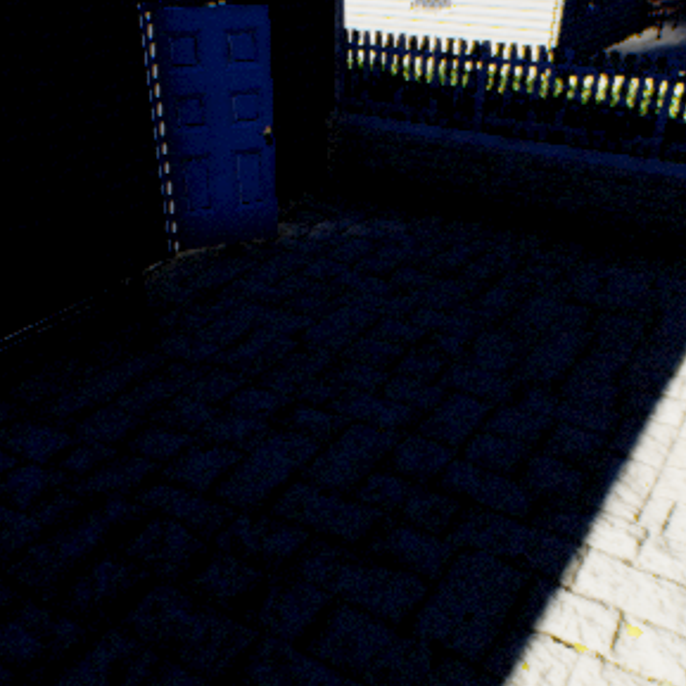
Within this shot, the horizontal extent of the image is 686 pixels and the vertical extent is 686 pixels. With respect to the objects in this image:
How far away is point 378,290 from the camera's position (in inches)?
290

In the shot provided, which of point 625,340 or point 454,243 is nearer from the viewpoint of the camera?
point 625,340

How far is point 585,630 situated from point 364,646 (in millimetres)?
1146

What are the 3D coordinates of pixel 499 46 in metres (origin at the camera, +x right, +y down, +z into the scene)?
(2.26, -4.19, 11.79)

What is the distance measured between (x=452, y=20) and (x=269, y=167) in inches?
409

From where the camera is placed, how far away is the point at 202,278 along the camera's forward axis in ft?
24.8

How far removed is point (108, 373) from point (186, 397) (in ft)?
2.46

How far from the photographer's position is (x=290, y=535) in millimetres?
4349

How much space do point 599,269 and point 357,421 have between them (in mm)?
3715

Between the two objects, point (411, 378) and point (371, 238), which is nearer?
point (411, 378)

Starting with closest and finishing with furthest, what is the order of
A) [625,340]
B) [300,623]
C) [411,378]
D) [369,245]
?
[300,623] → [411,378] → [625,340] → [369,245]

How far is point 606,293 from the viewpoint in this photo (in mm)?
7370

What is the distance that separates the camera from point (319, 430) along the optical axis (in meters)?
5.30

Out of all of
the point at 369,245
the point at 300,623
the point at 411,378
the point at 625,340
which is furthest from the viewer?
the point at 369,245

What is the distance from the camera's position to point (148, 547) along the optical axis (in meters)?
4.25

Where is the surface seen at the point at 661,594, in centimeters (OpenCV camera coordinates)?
(172, 138, 397)

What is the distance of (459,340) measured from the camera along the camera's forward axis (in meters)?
6.50

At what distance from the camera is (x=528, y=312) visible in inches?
275

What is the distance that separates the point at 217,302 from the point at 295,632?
3954 millimetres

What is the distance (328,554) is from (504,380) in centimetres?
235

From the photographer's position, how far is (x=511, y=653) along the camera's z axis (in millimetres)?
3608

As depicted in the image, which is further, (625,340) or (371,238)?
(371,238)

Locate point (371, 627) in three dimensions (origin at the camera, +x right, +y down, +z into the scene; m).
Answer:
(0.15, 1.48, 3.74)
